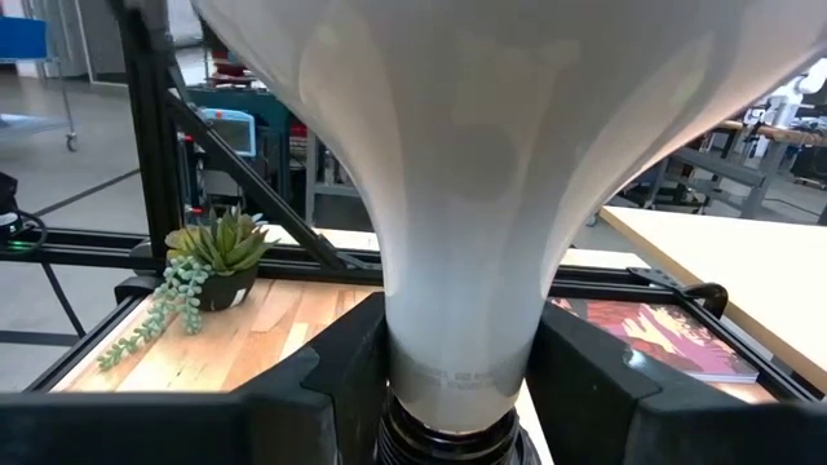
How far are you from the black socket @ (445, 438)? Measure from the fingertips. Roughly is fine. 3 centimeters
